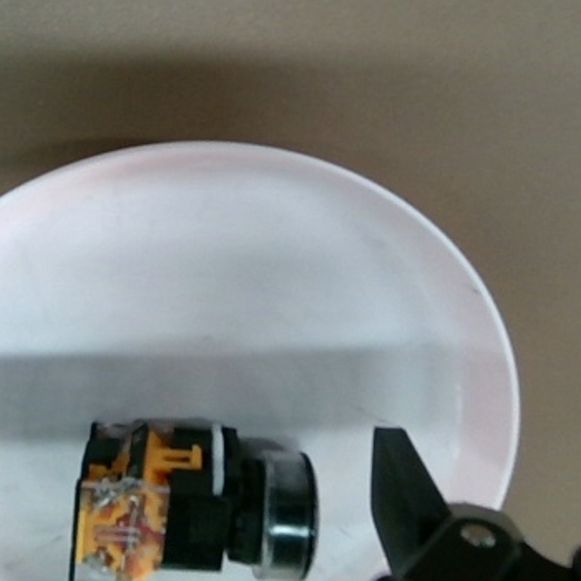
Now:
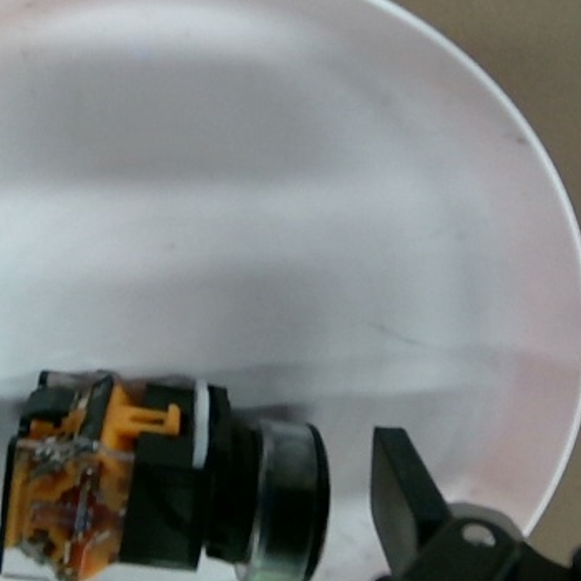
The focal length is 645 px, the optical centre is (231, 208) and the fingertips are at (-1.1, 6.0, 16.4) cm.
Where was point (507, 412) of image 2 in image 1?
[454, 470]
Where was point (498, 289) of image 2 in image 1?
[451, 384]
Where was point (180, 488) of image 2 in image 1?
[205, 510]
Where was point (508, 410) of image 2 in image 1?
[455, 469]
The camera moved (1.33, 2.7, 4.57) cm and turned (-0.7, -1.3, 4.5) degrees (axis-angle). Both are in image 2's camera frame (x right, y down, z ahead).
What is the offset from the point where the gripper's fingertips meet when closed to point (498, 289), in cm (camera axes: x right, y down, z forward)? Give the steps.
Same point in image 1: (451, 384)
Lens distortion: small
With the camera's turn undone = (451, 384) rotated by (0.7, 1.3, -4.5) degrees = (480, 359)
Disparity in y = 359 - 289 = 70 px
Pixels from centre = 359 - 208 = 151 px
Depth = (focal length * move down - pixels from centre * move ahead) / disparity = (645 * 2.7 - 151 * 4.57) / 70 = (1741.5 - 690.07) / 70 = 1051.43 / 70 = 15.0 cm
Right of the camera = (x - centre x) * depth / focal length = (498 - 231) * 15.0 / 645 = 6.2 cm
Down from the camera = (y - centre y) * depth / focal length = (289 - 208) * 15.0 / 645 = 1.9 cm
Offset = (right, down, depth) - fingertips = (6.2, 1.9, 15.0) - (-1.1, 6.0, 16.4) = (7.3, -4.1, -1.4) cm
Between the fingers? no
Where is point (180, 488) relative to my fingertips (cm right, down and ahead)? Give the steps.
Same point in image 1: (205, 510)
Lens distortion: small
With the camera's turn undone = (205, 510) rotated by (0.7, 1.3, -4.5) degrees = (243, 501)
Disparity in x = 243 - 180 = 63 px
Pixels from centre = 243 - 231 = 12 px
Depth = (focal length * move right - pixels from centre * move ahead) / disparity = (645 * 1.33 - 12 * 4.57) / 63 = (857.85 - 54.84) / 63 = 803.01 / 63 = 12.7 cm
Right of the camera = (x - centre x) * depth / focal length = (180 - 231) * 12.7 / 645 = -1.0 cm
Down from the camera = (y - centre y) * depth / focal length = (488 - 208) * 12.7 / 645 = 5.5 cm
Offset = (right, down, depth) - fingertips = (-1.0, 5.5, 12.7) - (-1.1, 6.0, 16.4) = (0.1, -0.5, -3.7) cm
Between the fingers? maybe
